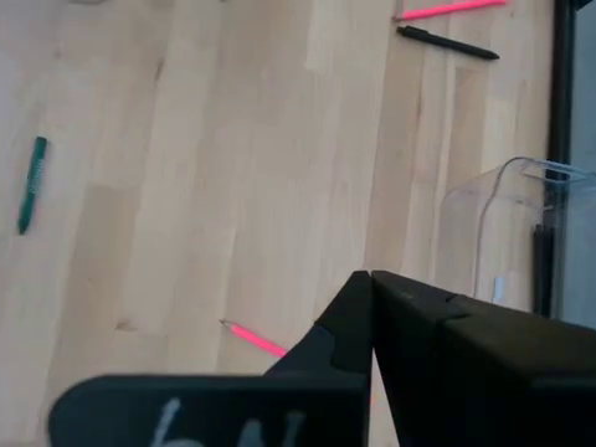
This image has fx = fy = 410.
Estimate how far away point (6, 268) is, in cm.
35.0
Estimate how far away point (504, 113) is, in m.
0.524
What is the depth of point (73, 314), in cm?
36.2
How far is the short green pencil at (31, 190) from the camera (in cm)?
36.9
